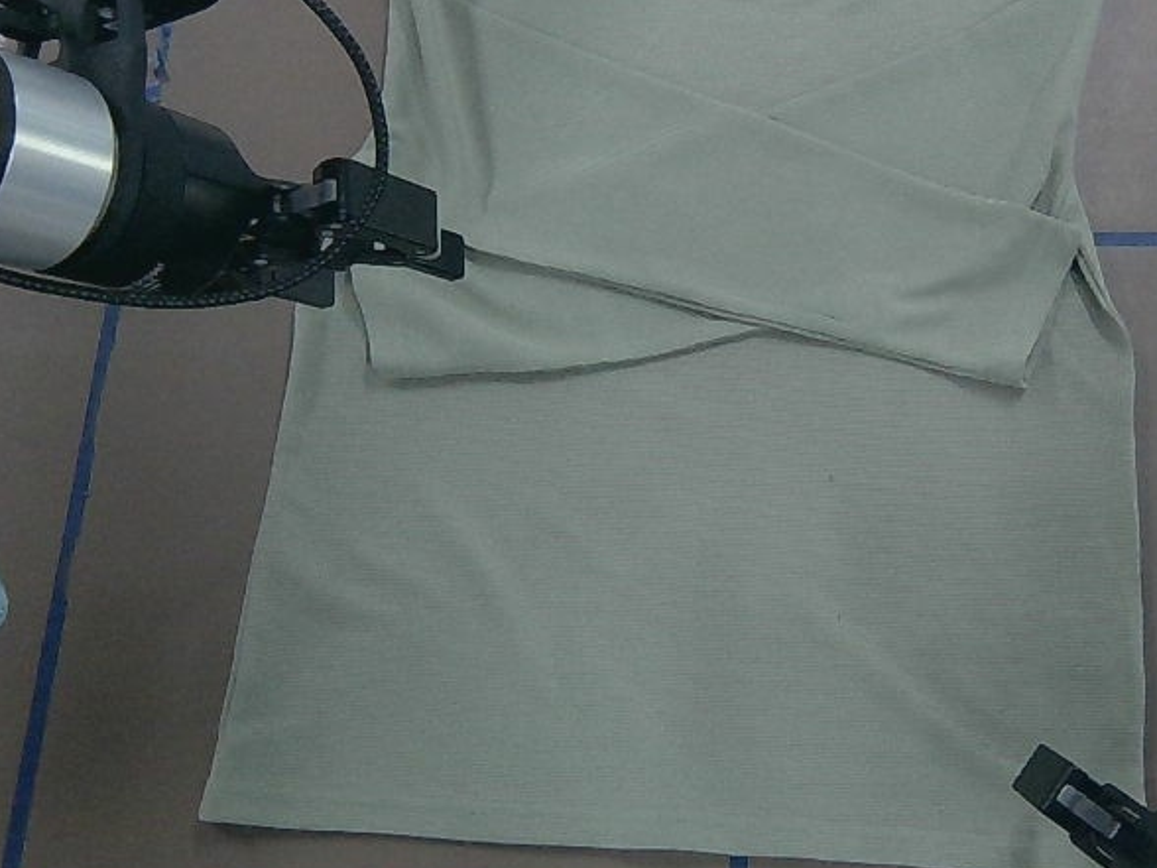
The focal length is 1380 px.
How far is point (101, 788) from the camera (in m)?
0.770
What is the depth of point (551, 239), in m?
0.891
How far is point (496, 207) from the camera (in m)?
0.895
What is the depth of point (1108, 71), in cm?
94.3
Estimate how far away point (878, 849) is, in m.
0.760
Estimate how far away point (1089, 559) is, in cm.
82.2
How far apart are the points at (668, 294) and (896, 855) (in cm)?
36.7
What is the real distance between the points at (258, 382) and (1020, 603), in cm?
48.7
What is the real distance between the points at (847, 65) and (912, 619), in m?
0.384
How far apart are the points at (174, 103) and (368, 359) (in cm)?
24.2
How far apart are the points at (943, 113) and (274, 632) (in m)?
0.538
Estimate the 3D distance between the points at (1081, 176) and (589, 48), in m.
0.345
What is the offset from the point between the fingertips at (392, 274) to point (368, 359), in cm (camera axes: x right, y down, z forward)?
-7.0, 3.4, 19.7
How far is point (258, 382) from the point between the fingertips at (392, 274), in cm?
24.3
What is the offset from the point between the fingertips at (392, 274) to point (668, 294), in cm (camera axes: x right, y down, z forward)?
11.6, -0.8, 21.5
